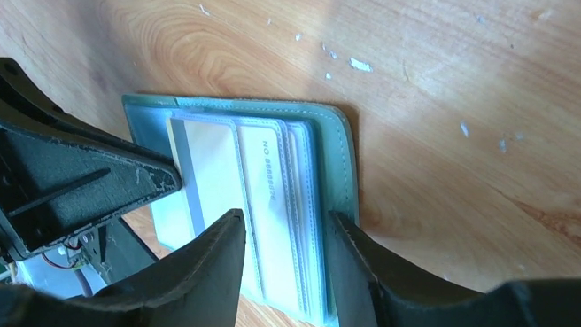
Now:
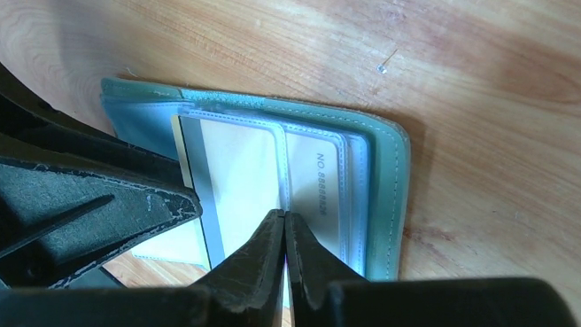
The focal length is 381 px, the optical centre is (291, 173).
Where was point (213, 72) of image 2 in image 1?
[304, 2]
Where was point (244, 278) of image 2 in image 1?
on the gripper
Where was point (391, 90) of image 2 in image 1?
[564, 11]
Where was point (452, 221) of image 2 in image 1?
out of view
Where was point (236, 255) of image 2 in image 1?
on the gripper
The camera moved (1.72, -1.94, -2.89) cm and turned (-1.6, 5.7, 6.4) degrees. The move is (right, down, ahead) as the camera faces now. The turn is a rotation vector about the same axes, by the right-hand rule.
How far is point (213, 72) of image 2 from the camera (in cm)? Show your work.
Match in image 1: (304, 2)
Lens distortion: small
Without the rotation = (304, 2) rotated by (1.6, -5.7, -6.4) degrees = (246, -10)
Disparity in y = -10 − 72 = -82 px
Pixels from centre = -10 − 173 = -183 px
Depth = (focal length × move down − pixels from centre × move ahead) ÷ disparity = (381 × (-1.94) − (-183) × (-2.89)) ÷ (-82) = (-739.14 − 528.87) ÷ (-82) = -1268.01 ÷ (-82) = 15.5 cm
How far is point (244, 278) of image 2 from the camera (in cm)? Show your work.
Match in image 1: it moves with the camera, so can't triangulate
Depth ≈ 8.0 cm
